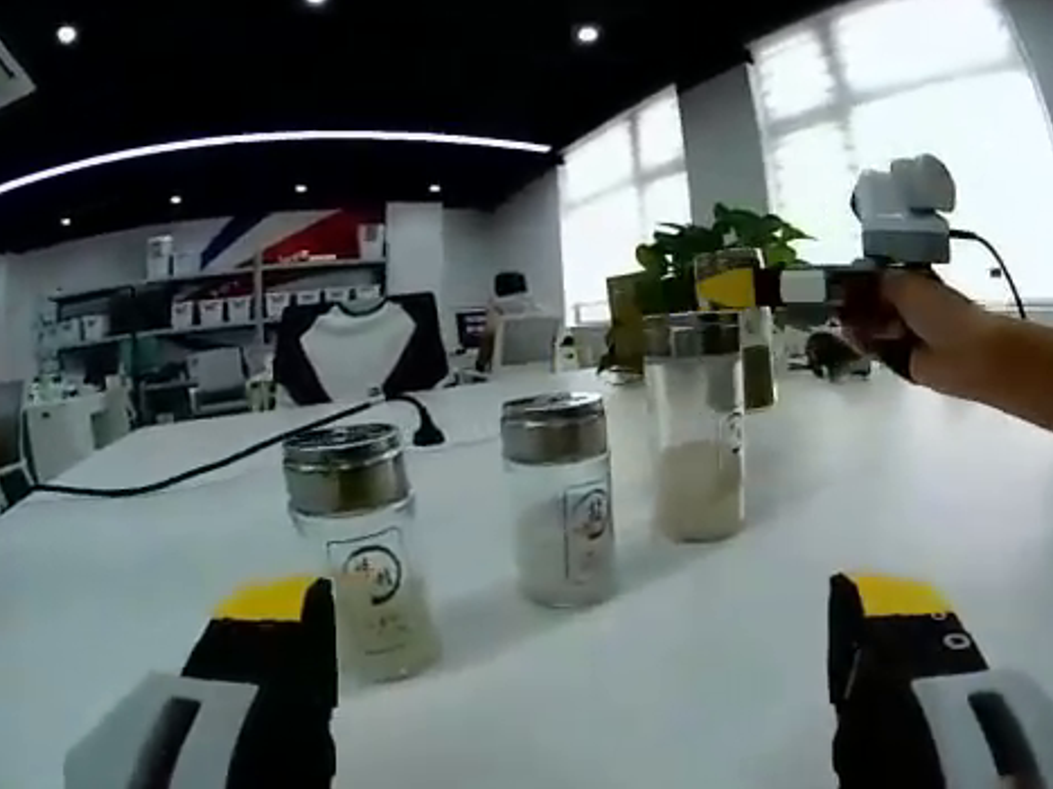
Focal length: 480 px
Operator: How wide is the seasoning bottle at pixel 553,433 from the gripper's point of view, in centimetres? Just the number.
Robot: 4
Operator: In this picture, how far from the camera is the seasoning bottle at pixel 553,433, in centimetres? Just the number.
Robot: 18
